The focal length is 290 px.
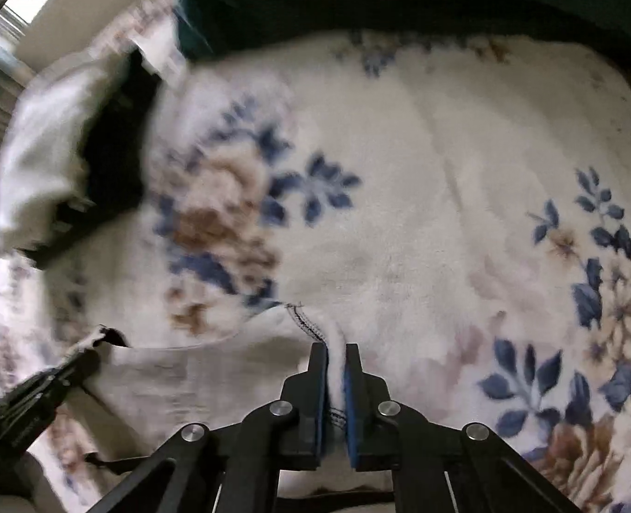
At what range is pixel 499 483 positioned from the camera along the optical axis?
0.125 ft

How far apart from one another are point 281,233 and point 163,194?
0.504 feet

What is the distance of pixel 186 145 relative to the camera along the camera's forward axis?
0.28m

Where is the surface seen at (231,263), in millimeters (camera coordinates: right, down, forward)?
(-67, 5, 224)

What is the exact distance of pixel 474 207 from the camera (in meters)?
0.18

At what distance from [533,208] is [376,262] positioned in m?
0.13

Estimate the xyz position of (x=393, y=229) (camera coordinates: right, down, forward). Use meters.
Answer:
(0.055, -0.019, 0.197)

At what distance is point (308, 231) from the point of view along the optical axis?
21.3cm

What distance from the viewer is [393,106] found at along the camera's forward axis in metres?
0.22

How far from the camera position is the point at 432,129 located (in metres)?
0.21

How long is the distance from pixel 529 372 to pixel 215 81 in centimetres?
42.7

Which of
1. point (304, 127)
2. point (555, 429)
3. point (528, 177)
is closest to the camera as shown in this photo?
point (555, 429)

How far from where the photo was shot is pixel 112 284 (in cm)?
27.0

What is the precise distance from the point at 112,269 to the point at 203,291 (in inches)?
5.98

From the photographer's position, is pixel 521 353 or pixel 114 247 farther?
pixel 114 247

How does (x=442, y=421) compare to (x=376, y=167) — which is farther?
(x=376, y=167)

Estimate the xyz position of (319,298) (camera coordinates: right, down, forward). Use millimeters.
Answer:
(3, 29, 200)

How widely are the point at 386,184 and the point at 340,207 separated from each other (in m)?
0.04

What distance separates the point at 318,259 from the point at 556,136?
249mm

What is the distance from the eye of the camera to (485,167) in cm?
18.9

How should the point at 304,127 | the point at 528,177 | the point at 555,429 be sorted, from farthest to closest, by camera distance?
the point at 304,127 → the point at 528,177 → the point at 555,429

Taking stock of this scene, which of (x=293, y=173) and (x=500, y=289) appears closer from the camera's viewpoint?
(x=500, y=289)

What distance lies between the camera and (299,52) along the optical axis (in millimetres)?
266
